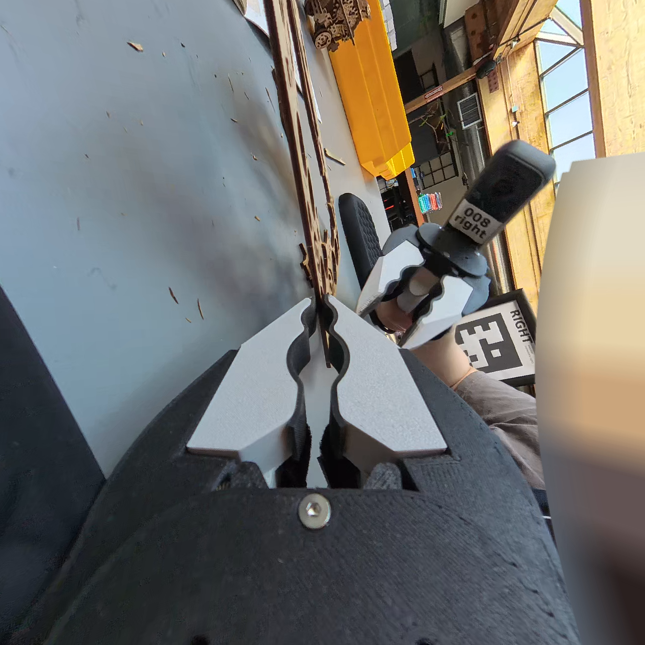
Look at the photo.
| pixel (231, 44) z distance from camera (millimeters) | 186 |
| depth to the yellow bin at (370, 87) (millimeters) | 494 |
| range the assembled wooden model at (335, 20) to the yellow bin at (370, 87) (millimeters) | 126 |
| deeper of pixel (307, 397) and the assembled wooden model at (335, 20) | assembled wooden model at (335, 20) |
| pixel (47, 398) z-depth (millimeters) | 56 |
| distance pixel (357, 377) to pixel (47, 398) (millimeters) | 73 |
